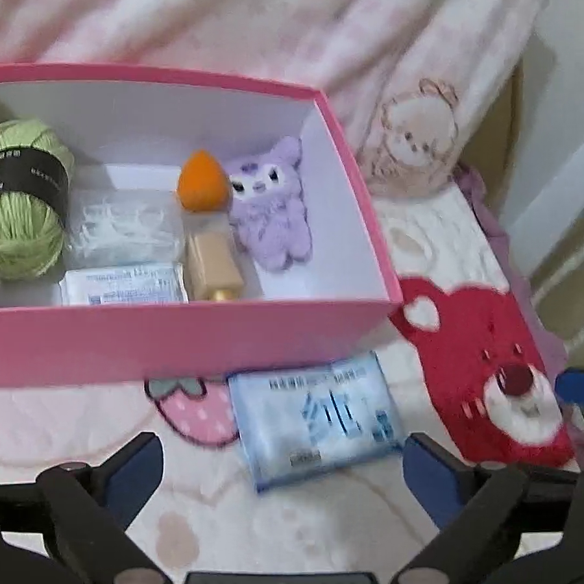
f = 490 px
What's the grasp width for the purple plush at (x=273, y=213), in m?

0.062 m

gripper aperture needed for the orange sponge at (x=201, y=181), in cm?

4.1 cm

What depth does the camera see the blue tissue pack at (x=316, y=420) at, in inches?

13.5 in

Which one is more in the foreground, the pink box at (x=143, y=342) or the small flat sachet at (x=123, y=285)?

The pink box

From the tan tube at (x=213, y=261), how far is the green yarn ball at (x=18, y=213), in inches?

5.7 in

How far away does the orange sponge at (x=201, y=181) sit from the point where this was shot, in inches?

14.4 in

